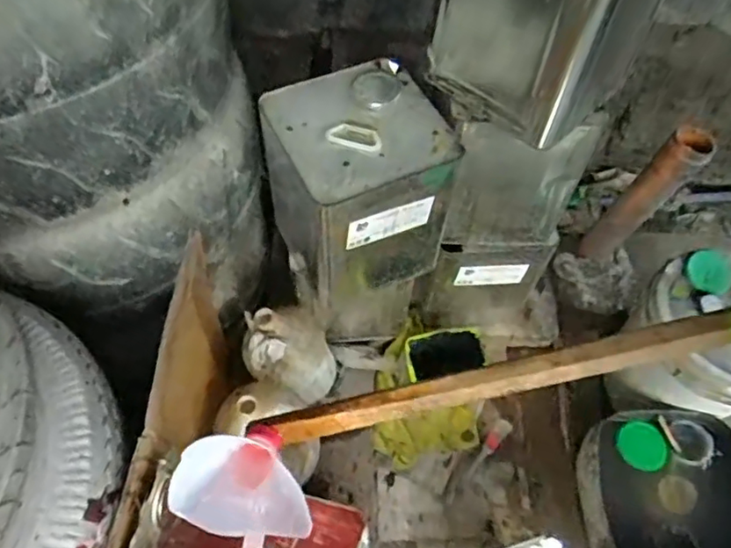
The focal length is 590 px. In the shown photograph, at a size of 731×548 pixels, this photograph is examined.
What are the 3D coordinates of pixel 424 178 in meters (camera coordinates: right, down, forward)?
(0.084, -0.136, 0.843)

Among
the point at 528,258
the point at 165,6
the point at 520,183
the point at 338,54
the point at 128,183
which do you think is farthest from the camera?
the point at 338,54

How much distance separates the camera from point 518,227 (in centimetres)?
110.5

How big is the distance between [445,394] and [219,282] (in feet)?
2.28

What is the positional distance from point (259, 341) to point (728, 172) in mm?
1629

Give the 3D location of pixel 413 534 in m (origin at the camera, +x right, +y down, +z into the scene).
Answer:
(0.098, 0.532, 1.210)

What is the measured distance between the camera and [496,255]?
3.787 feet

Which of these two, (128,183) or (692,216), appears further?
(692,216)

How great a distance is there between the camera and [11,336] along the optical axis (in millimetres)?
694

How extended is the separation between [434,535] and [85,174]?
0.94 metres

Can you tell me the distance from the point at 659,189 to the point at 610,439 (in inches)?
23.03

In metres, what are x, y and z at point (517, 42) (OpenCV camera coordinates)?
(0.238, -0.362, 0.927)

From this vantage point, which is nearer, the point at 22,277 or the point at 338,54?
the point at 22,277

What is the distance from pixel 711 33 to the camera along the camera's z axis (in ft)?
5.29

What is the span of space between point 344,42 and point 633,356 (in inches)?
46.44

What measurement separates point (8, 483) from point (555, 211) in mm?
923

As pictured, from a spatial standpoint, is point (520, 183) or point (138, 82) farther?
point (520, 183)

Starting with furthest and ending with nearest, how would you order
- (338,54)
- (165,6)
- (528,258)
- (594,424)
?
(338,54) > (594,424) > (528,258) > (165,6)

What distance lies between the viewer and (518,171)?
98.3 centimetres

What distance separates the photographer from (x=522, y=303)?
4.504 feet

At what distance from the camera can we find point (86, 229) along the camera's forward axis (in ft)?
2.81

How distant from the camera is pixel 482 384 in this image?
594 millimetres

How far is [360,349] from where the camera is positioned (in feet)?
4.41
